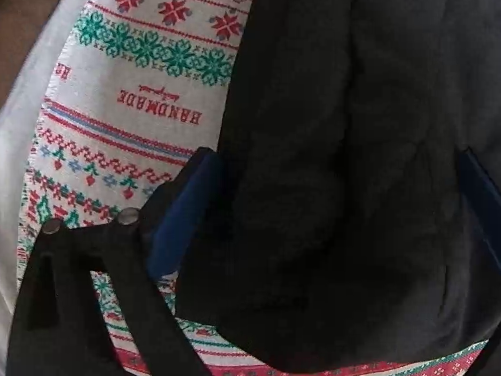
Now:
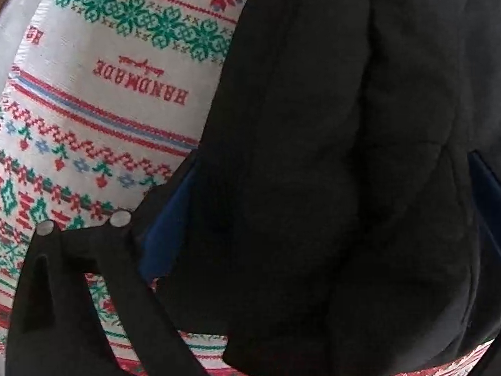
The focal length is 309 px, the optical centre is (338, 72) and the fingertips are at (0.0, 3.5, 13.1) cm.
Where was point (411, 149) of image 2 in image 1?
[387, 148]
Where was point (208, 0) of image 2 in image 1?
[214, 31]
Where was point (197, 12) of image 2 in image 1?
[205, 43]
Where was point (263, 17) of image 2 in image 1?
[256, 40]
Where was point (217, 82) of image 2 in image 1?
[225, 103]
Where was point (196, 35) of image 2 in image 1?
[206, 63]
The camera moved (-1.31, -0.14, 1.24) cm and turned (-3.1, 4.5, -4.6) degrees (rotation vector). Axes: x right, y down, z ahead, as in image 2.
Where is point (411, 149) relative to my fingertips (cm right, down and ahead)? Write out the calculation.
In image 1: (387, 148)
Lens distortion: small
Without the rotation = (387, 148) rotated by (3.1, -4.5, 4.6) degrees = (357, 133)
Disparity in x = 357 − 411 = -54 px
Pixels from centre = 357 − 338 = 19 px
Depth = (focal length × move right − pixels from centre × move ahead) / disparity = (309 × (-1.31) − 19 × 1.24) / (-54) = (-404.79 − 23.56) / (-54) = -428.35 / (-54) = 7.9 cm
Right of the camera ≈ 2.0 cm
Down from the camera ≈ 2.1 cm
From the fingertips = (right, down, depth) − fingertips = (2.0, 2.1, 7.9) − (0.0, 3.5, 13.1) = (2.0, -1.4, -5.2) cm
Between the fingers? no
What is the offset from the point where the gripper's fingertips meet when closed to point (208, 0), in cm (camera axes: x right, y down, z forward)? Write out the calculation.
In image 1: (214, 31)
Lens distortion: significant, but it mostly cancels in the depth
Without the rotation = (214, 31) rotated by (3.1, -4.5, 4.6) degrees = (188, 1)
Disparity in x = 188 − 208 = -20 px
Pixels from centre = 188 − 338 = -150 px
Depth = (focal length × move right − pixels from centre × move ahead) / disparity = (309 × (-1.31) − (-150) × 1.24) / (-20) = (-404.79 − (-186)) / (-20) = -218.79 / (-20) = 10.9 cm
Right of the camera ≈ -5.0 cm
Down from the camera ≈ -2.8 cm
From the fingertips = (right, down, depth) − fingertips = (-5.0, -2.8, 10.9) − (0.0, 3.5, 13.1) = (-5.0, -6.3, -2.2) cm
Between the fingers? no
